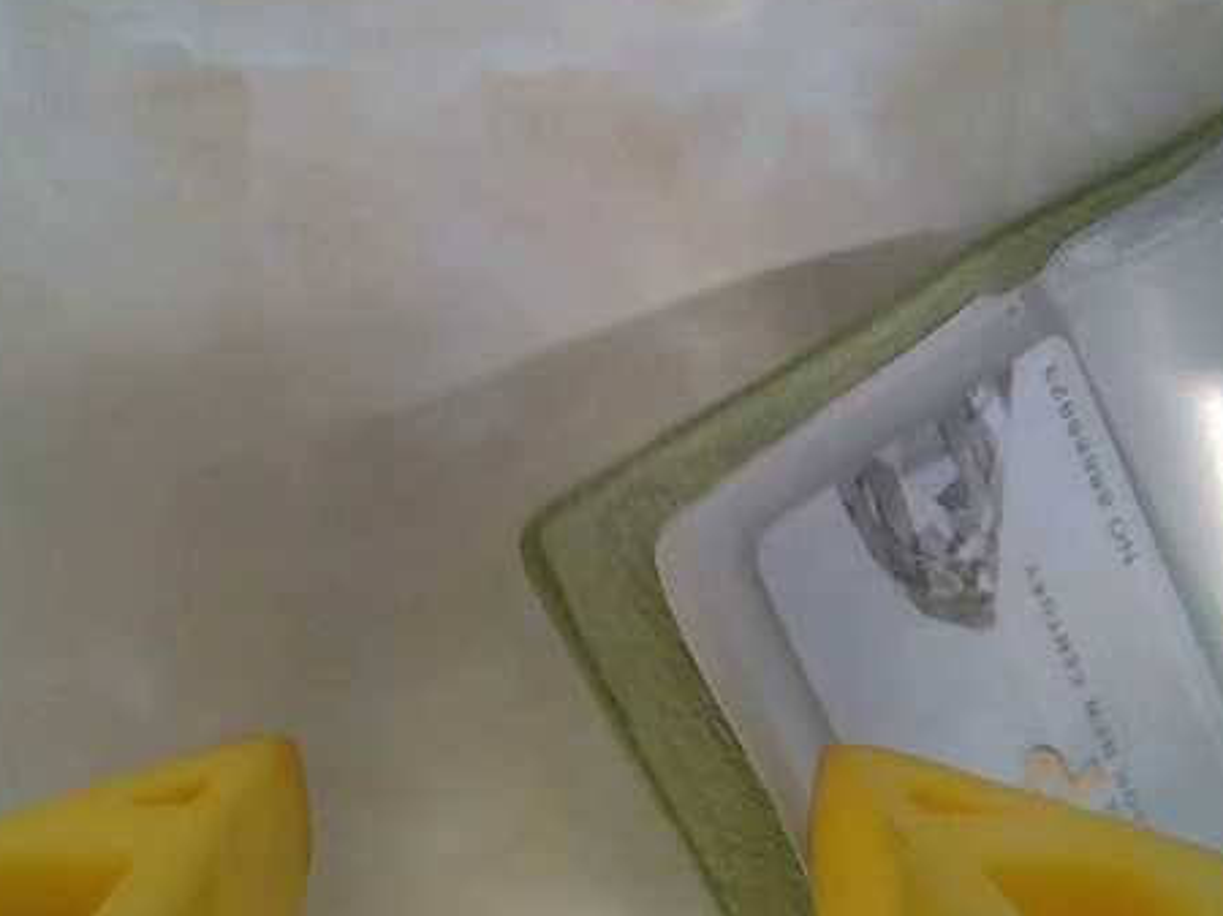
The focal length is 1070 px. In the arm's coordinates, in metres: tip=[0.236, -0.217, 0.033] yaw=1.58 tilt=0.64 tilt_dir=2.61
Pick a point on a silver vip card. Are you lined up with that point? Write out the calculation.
Silver vip card: pixel (977, 591)
Going straight down, the gripper lands at: (488, 744)
Error right in the picture ≈ 0.055 m
Error up in the picture ≈ 0.015 m
Picture right, in the arm's axes = (cos(yaw), sin(yaw)) = (cos(1.58), sin(1.58)) = (-0.009, 1.000)
Picture up, in the arm's axes = (-sin(yaw), cos(yaw)) = (-1.000, -0.009)
Move = error right · picture right + error up · picture up = 0.055 · (-0.009, 1.000) + 0.015 · (-1.000, -0.009) = (-0.015, 0.055) m
Goal = tip + move = (0.236, -0.217) + (-0.015, 0.055) = (0.221, -0.162) m
Distance to move = √((-0.015)² + 0.055²) = 0.057 m
Lined up (within 0.02 m)? 0.057 ≥ 0.02, so no
